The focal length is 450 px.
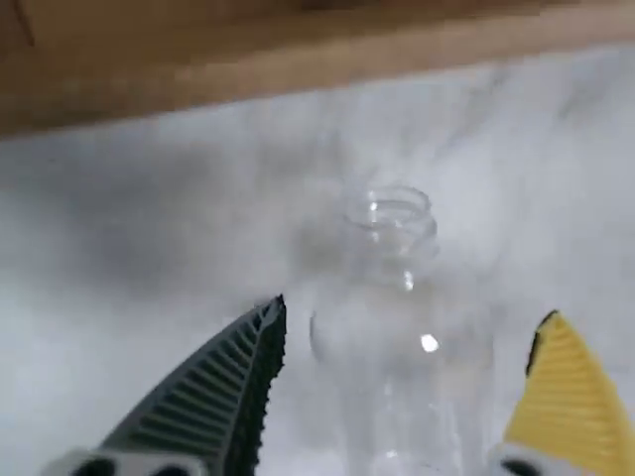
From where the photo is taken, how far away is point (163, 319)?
137mm

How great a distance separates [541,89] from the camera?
0.378ft

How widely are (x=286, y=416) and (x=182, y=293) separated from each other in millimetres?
59

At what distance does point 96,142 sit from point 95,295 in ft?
0.151

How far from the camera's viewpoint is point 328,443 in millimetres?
163

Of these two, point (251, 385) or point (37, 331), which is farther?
point (37, 331)

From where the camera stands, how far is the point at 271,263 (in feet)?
0.429

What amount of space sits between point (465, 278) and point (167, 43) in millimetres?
102

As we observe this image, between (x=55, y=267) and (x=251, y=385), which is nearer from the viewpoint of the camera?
(x=251, y=385)

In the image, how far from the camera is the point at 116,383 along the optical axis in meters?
0.147

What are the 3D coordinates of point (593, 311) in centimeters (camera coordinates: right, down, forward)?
(9.0, 2.4, 14.6)

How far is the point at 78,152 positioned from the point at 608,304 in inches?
6.48

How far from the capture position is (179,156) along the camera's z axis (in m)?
0.116

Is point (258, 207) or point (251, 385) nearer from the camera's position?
point (251, 385)

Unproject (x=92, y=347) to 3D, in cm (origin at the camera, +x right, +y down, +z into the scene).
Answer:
(-7.1, 3.4, 14.0)

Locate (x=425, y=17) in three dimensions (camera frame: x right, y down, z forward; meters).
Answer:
(0.020, -0.042, 0.084)

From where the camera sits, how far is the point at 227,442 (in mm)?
83

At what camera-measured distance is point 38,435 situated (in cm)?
15.5

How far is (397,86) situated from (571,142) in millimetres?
52

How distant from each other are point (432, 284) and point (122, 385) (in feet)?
0.344

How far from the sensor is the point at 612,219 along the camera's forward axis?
5.26 inches
